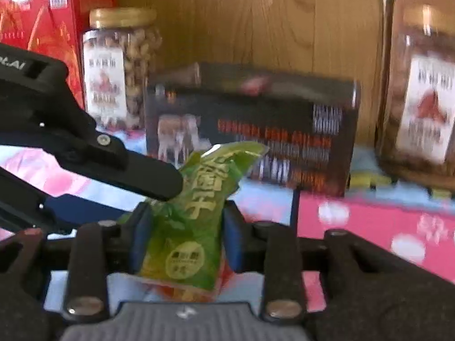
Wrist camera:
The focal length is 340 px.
With pixel x increasing to the right, is the nut jar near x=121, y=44's x-coordinate minus the image centre's x negative or positive? negative
Rebuilding this photo as paper cutout layers, should the nut jar be placed behind the green snack packet near x=183, y=246? yes
To keep a napkin apart from the red box near x=48, y=22, which side of the photo, left or right, should it be placed on? right
If a scanner read this picture from top to bottom, which of the nut jar or the green snack packet near x=183, y=246 would get scanned last? the green snack packet
